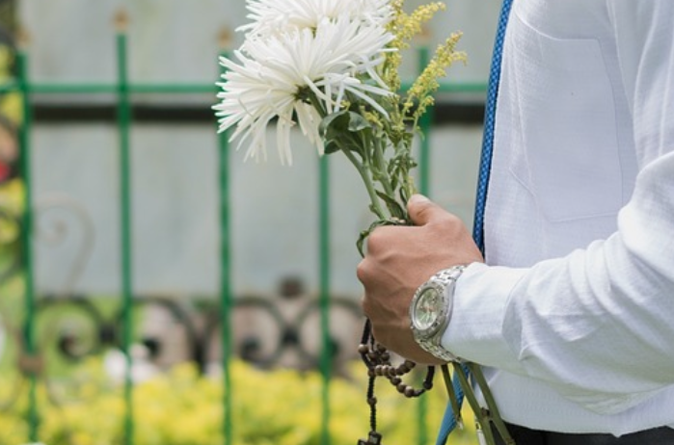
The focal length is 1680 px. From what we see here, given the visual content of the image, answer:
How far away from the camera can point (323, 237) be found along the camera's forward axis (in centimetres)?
360

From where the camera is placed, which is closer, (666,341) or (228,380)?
(666,341)

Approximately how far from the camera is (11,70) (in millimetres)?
6393

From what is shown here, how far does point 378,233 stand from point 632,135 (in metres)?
0.23

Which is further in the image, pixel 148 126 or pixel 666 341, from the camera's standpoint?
pixel 148 126

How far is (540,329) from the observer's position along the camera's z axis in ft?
4.28

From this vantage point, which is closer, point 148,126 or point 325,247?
point 325,247

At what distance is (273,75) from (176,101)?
10.5ft

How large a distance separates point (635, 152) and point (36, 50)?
3527 millimetres

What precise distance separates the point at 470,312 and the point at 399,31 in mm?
288

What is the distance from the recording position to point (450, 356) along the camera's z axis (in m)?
1.40

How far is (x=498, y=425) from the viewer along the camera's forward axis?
1471mm

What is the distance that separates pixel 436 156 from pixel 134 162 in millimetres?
834

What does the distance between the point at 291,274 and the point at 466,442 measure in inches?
47.6

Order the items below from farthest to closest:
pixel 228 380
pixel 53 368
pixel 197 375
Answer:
pixel 53 368 → pixel 197 375 → pixel 228 380

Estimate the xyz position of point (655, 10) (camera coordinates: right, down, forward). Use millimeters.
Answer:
(232, -155, 1253)

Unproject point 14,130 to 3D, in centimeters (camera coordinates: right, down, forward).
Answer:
(-96, -27, 498)

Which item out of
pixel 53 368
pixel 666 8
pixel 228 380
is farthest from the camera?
pixel 53 368

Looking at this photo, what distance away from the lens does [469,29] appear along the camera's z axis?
15.4ft

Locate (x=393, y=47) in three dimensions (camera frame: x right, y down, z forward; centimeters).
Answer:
(5, -15, 150)

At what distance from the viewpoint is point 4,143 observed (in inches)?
352

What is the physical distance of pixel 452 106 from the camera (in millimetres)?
4561

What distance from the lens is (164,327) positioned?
496 centimetres
